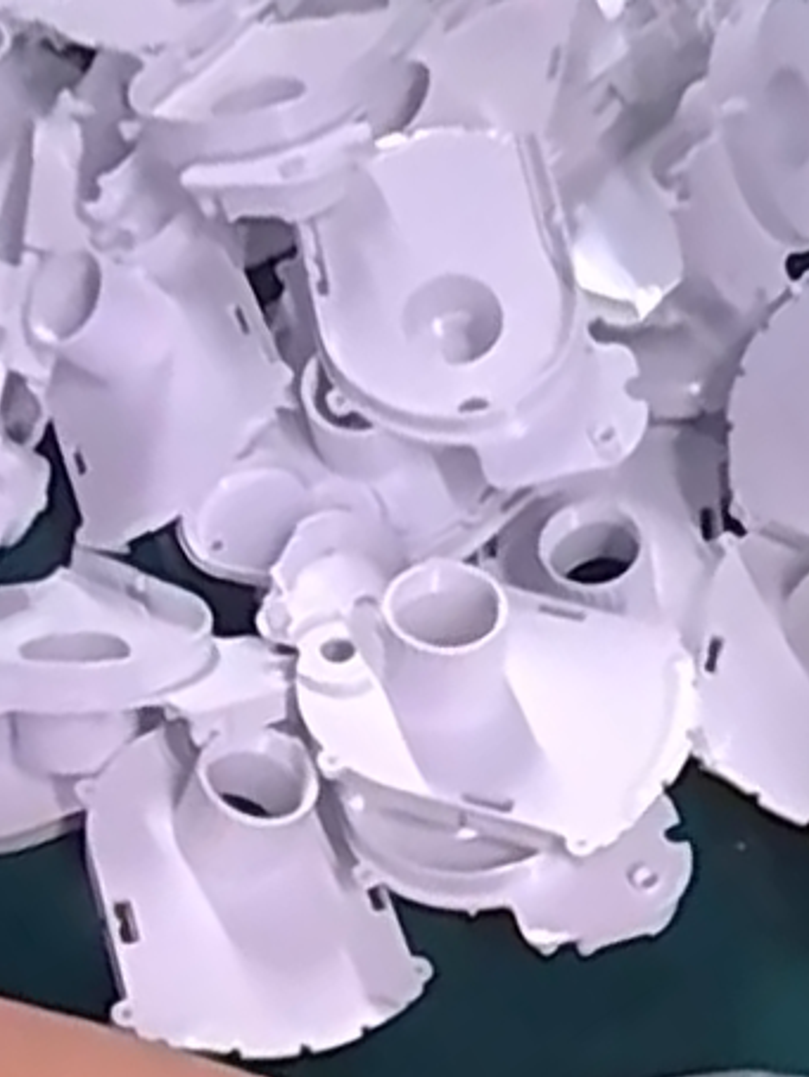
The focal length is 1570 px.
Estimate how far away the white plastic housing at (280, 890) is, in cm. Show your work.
Endpoints: (115, 965), (429, 965)
True size ≈ 7.0 cm
Apparent size = 429 - 115 = 314 px
Distance = focal length * true size / apparent size = 1570 * 7.0 / 314 = 35.0 cm
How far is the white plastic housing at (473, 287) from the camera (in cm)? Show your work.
Endpoints: (383, 138), (541, 484)
True size ≈ 9.1 cm
Apparent size = sqrt((541 - 383)^2 + (484 - 138)^2) = 380 px
Distance = focal length * true size / apparent size = 1570 * 9.1 / 380 = 37.6 cm
